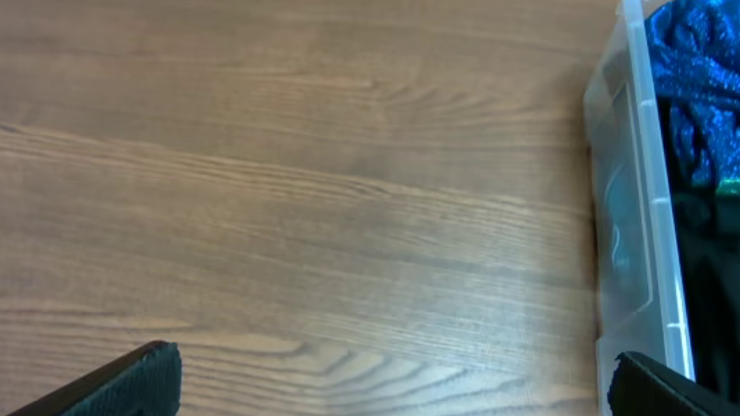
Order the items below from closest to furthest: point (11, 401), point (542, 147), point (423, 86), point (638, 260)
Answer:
point (638, 260) < point (11, 401) < point (542, 147) < point (423, 86)

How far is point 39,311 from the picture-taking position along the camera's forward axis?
15.39 inches

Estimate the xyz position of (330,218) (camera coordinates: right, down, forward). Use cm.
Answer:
(-3.6, 1.0, 42.2)

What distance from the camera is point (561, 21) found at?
534 millimetres

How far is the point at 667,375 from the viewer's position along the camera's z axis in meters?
0.07

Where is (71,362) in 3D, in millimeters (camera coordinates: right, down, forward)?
(-240, 124, 372)

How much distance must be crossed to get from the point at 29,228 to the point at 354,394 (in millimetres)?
333

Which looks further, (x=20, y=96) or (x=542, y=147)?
(x=20, y=96)

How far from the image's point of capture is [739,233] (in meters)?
0.30

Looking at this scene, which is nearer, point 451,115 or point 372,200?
point 372,200

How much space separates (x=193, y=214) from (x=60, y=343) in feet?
0.48

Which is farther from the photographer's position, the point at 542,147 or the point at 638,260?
the point at 542,147

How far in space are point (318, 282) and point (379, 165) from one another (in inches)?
5.11

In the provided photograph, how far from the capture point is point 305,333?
37.7 cm

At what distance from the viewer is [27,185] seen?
445mm

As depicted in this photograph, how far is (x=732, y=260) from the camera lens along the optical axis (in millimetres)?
277

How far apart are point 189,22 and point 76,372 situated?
1.273 ft

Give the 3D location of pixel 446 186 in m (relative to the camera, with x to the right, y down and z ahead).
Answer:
(0.075, -0.021, 0.436)

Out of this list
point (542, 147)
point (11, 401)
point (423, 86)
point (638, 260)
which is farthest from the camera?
point (423, 86)

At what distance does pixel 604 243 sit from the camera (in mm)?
386

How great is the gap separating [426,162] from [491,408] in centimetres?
22.9

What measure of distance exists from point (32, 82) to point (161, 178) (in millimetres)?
203

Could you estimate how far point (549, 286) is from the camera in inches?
15.36
